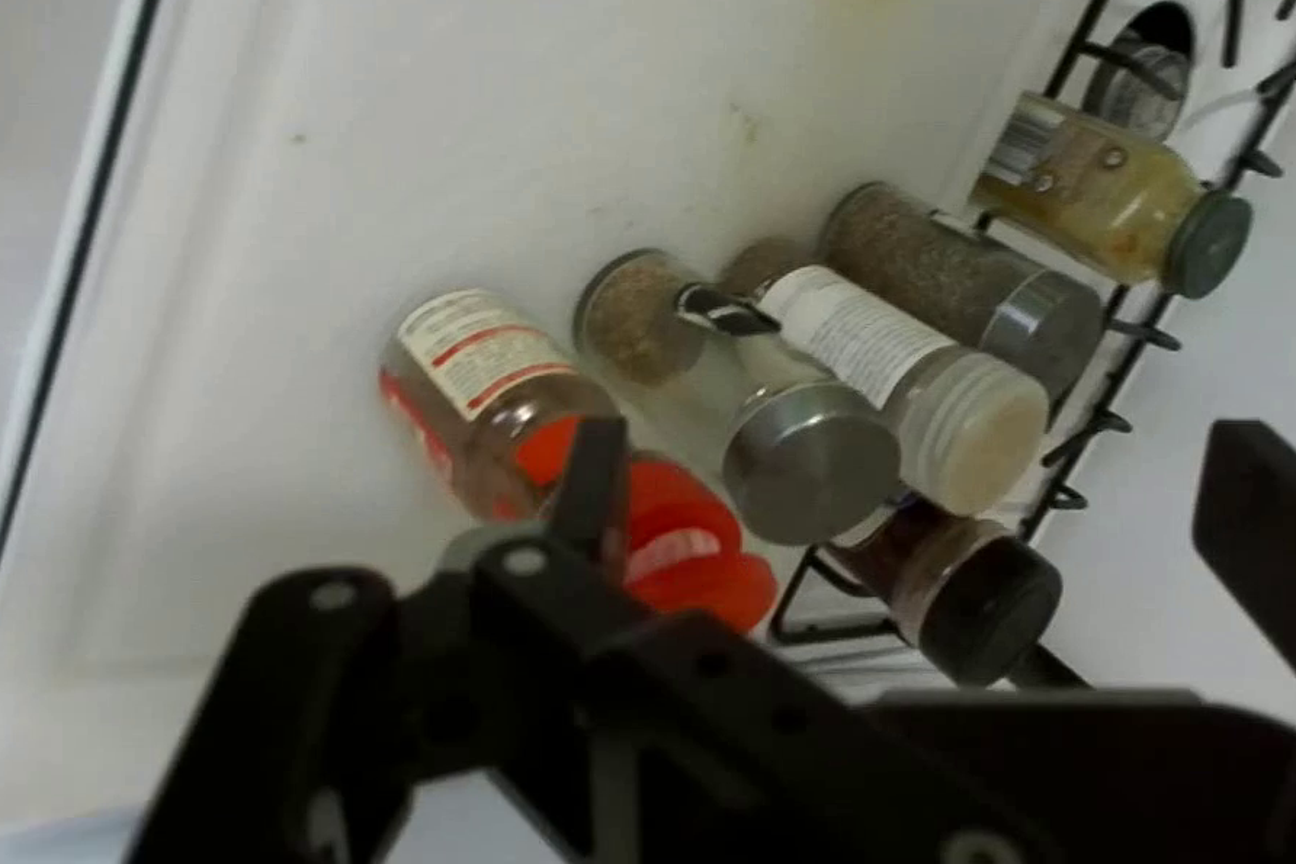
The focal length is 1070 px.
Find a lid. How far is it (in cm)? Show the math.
Position in the image: (1215, 227)
Edges: (1181, 296), (1232, 194)
Size in pixels = sqrt((1232 - 1181)**2 + (296 - 194)**2) = 114 px
True size ~ 4.1 cm
Distance from the camera = focal length * true size / size in pixels = 1070 * 4.1 / 114 = 38.5 cm
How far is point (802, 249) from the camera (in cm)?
35.3
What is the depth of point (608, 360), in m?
0.295
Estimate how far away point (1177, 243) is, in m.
0.395
